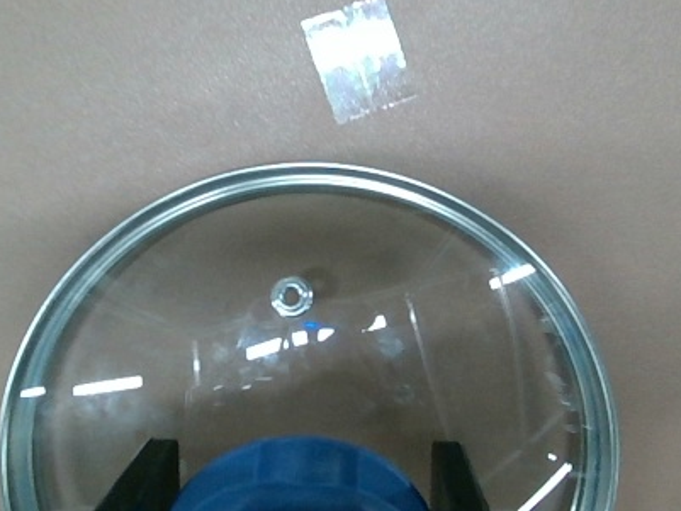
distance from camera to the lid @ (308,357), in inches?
7.3 inches, roughly.
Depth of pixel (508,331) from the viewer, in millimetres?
186 millimetres.
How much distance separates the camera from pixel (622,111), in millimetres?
Its depth is about 177 millimetres.
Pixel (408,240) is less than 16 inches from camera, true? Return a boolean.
true
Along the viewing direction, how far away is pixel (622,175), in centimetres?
Close to 18.1 centimetres.
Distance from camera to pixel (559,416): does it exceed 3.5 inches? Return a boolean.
true
